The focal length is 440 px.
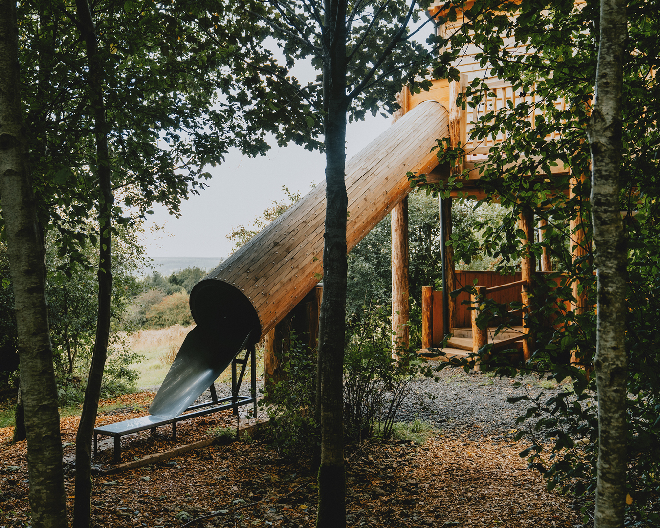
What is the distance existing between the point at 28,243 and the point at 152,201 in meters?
2.37

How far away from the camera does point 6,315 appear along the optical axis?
8.10 meters

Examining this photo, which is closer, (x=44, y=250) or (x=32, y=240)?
(x=32, y=240)

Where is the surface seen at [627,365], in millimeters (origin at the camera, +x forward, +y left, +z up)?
(1431, -959, -327)

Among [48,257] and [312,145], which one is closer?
[312,145]

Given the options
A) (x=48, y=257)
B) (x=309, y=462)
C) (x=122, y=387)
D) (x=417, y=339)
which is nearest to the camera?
(x=309, y=462)

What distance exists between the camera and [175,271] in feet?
95.6

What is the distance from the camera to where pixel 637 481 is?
2.13m

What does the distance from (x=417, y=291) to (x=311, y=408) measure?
985cm

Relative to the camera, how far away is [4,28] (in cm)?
166

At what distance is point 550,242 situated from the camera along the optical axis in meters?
2.03

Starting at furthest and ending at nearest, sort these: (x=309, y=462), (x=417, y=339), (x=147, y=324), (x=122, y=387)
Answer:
1. (x=147, y=324)
2. (x=417, y=339)
3. (x=122, y=387)
4. (x=309, y=462)

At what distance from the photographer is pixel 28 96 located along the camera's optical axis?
276 cm

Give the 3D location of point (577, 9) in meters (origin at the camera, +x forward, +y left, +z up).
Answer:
(2.22, -1.24, 1.28)

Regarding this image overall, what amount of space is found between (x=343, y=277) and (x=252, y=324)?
2280 mm

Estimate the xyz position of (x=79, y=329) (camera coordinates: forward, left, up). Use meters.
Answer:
(8.53, 4.81, -1.26)

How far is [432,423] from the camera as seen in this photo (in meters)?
5.84

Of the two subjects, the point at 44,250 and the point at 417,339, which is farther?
the point at 417,339

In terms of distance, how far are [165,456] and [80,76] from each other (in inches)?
139

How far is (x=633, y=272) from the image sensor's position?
179 cm

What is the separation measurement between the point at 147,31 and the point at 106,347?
85.5 inches

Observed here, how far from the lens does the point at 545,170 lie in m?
2.01

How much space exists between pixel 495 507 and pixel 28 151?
3674mm
